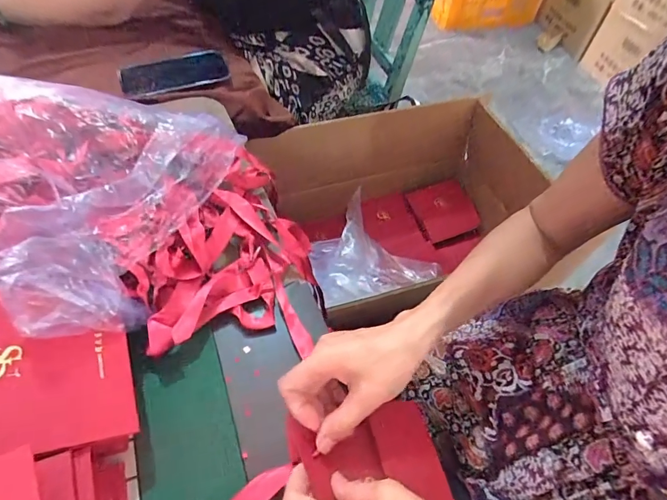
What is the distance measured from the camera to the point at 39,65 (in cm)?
62.5

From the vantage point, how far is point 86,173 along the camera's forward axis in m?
0.358

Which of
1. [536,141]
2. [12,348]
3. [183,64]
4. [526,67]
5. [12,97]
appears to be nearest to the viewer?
[12,348]

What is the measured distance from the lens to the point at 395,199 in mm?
958

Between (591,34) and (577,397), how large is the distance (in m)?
1.636

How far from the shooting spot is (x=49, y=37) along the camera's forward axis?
0.711 metres

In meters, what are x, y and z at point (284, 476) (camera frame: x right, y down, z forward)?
(-0.039, 0.182, 0.324)

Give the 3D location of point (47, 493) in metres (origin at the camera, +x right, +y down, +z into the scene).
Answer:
(-0.187, 0.159, 0.265)

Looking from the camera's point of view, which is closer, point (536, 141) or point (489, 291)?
point (489, 291)

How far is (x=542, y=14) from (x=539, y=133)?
685mm

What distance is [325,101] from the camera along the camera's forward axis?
2.874ft

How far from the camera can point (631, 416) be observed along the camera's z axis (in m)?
0.309

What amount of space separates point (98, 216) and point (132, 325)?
3.99 inches

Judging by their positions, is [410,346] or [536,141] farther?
[536,141]

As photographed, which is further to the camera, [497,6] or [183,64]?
[497,6]

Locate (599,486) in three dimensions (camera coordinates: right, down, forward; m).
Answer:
(0.229, 0.203, 0.348)

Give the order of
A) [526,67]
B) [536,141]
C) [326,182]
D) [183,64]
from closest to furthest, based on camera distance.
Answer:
[183,64], [326,182], [536,141], [526,67]

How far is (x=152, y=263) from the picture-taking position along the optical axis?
0.416 m

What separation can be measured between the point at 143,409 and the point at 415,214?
0.719 meters

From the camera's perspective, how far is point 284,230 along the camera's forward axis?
0.483 meters

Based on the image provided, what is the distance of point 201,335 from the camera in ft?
1.309

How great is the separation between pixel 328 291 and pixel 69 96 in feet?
1.336

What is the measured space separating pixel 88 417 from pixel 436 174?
2.748 feet
